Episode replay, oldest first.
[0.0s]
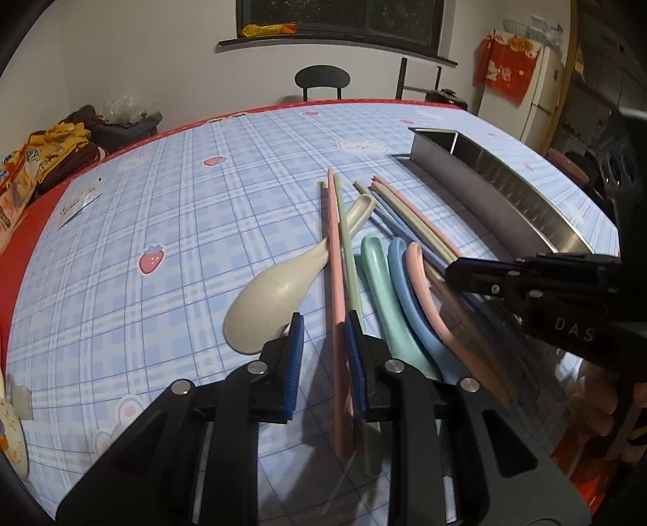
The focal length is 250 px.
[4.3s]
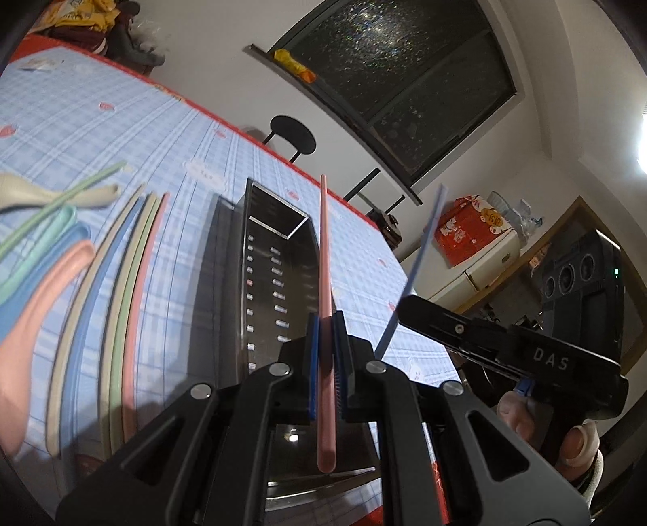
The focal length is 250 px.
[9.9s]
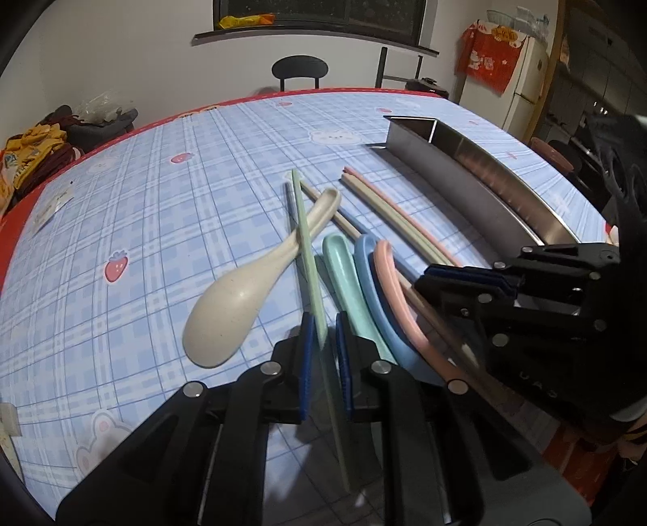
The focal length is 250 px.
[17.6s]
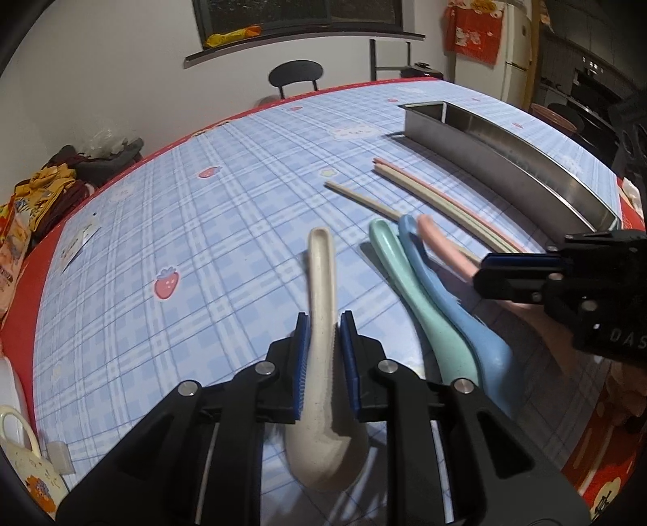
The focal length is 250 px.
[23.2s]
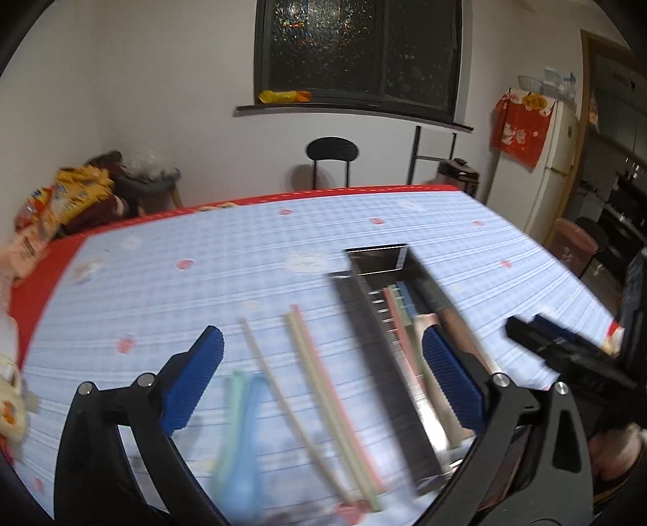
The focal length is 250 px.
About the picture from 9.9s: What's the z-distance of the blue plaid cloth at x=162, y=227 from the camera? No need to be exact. 171 millimetres
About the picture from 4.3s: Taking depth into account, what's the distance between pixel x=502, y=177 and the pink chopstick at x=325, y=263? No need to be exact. 2398 millimetres
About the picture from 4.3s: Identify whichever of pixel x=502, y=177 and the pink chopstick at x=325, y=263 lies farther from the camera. pixel x=502, y=177
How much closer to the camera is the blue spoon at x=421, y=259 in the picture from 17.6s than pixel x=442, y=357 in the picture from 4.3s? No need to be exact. 322 millimetres
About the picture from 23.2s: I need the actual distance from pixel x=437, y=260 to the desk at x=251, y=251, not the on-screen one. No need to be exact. 305 millimetres
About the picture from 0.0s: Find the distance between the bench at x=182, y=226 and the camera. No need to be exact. 191 millimetres
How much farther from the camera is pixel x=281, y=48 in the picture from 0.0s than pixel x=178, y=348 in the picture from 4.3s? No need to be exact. 717 millimetres
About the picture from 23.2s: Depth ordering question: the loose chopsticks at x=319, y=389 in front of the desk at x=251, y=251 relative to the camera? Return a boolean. true
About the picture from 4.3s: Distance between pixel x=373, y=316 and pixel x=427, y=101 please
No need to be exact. 1623 millimetres
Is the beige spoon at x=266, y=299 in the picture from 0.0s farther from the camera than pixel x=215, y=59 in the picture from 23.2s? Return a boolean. false
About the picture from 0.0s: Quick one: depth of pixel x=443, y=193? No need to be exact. 241 millimetres
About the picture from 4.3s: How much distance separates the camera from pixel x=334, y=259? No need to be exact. 391 millimetres
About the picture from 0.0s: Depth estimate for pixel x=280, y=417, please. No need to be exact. 65 millimetres
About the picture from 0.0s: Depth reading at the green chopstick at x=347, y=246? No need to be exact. 166 millimetres
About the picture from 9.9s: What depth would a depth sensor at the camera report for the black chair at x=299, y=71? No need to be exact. 854 millimetres
